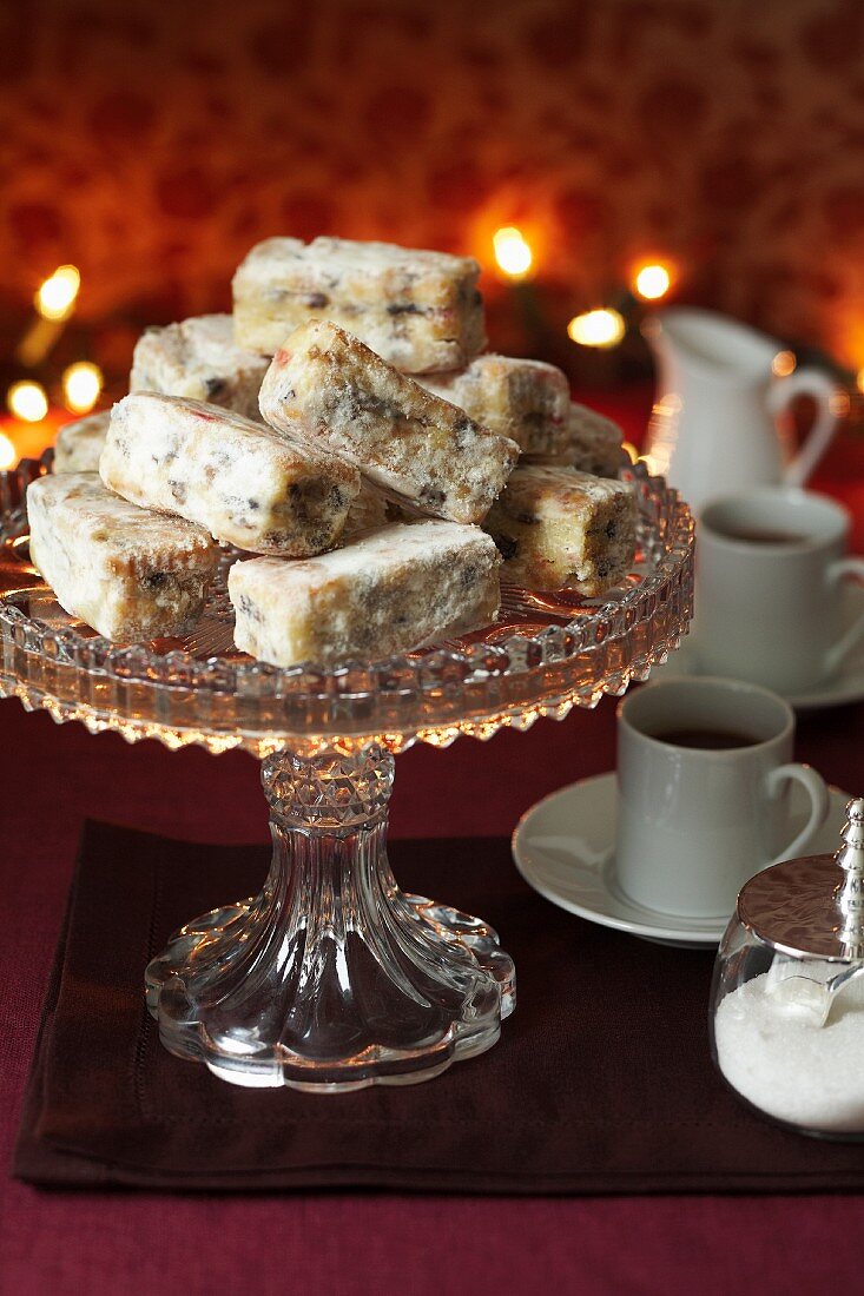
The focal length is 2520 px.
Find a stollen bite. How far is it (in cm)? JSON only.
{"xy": [365, 596], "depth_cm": 71.7}
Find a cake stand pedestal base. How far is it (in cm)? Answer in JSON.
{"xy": [331, 954], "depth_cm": 80.5}
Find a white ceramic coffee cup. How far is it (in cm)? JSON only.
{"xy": [706, 793], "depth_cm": 83.1}
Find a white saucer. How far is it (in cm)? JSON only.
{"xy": [588, 859], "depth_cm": 87.7}
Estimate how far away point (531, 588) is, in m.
0.79
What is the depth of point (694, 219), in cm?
145.9
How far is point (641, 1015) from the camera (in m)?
0.80
